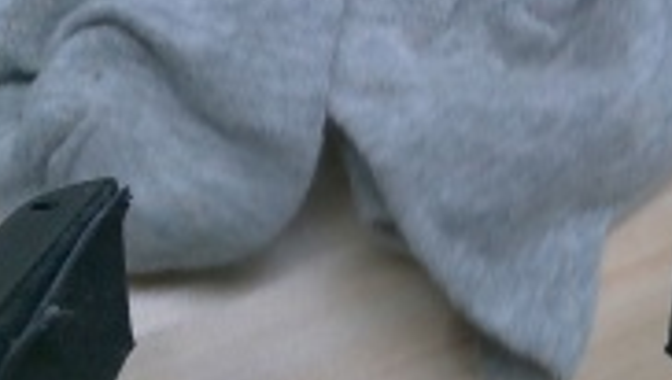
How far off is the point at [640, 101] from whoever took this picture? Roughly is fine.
Around 14 centimeters.
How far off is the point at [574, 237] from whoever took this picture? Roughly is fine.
Around 14 centimeters.
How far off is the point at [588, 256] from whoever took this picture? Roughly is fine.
Around 14 centimeters.
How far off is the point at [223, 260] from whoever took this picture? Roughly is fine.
Around 14 centimeters.
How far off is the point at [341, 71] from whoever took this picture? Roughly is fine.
Around 14 centimeters.
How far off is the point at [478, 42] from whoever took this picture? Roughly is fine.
Around 15 centimeters.
